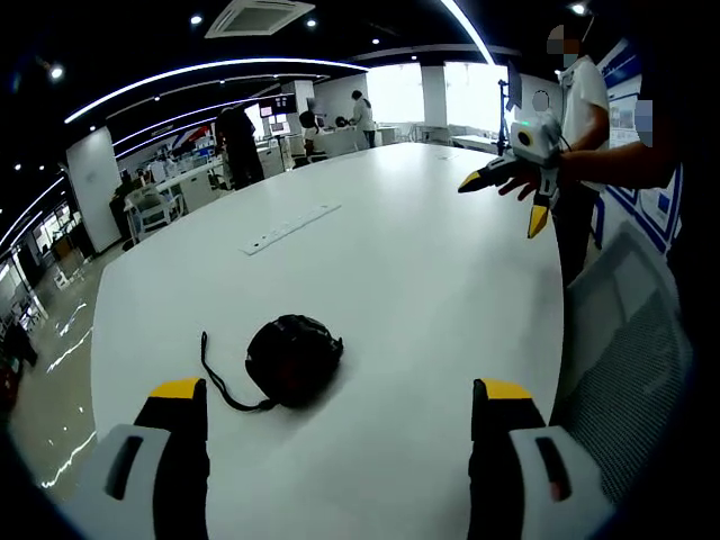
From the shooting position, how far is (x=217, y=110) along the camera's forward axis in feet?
15.261

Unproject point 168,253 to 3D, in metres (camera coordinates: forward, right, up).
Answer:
(0.545, -0.526, 0.053)

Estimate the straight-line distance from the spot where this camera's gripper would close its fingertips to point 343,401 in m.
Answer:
0.130

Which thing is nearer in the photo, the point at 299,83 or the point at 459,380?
the point at 459,380

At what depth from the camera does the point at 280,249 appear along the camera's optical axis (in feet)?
1.580

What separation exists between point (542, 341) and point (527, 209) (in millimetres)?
540

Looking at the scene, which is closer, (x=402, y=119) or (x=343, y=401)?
(x=343, y=401)

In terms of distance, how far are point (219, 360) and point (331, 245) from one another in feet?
0.984

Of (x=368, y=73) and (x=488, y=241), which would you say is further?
(x=368, y=73)

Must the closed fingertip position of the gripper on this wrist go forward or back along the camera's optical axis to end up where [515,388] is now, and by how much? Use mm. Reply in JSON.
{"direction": "back", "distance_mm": 36}

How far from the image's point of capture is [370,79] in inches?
198.31

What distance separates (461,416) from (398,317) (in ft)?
0.507

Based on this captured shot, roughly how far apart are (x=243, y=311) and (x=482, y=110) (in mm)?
6113

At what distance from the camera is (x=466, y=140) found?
2959 millimetres

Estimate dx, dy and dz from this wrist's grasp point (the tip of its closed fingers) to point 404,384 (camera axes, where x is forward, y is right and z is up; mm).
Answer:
(115, 56, -62)

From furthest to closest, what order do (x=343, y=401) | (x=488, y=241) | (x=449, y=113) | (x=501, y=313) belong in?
1. (x=449, y=113)
2. (x=488, y=241)
3. (x=501, y=313)
4. (x=343, y=401)

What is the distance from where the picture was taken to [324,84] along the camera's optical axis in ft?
18.717

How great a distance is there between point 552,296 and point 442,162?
1032 millimetres

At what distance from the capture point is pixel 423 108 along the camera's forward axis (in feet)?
15.635

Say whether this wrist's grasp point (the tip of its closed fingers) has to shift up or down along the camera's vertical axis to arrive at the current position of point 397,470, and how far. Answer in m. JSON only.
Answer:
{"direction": "down", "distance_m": 0.121}

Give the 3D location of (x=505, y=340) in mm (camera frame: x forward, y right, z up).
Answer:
(252, 204, -89)

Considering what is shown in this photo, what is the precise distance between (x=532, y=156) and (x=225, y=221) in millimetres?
784

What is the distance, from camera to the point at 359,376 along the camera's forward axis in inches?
9.63

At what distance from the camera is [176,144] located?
437.0cm

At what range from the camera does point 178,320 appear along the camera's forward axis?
0.329 meters

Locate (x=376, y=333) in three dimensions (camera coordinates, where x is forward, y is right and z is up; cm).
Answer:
(29.1, 3.4, -7.7)

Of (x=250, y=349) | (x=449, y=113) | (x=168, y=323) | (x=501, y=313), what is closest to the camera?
(x=250, y=349)
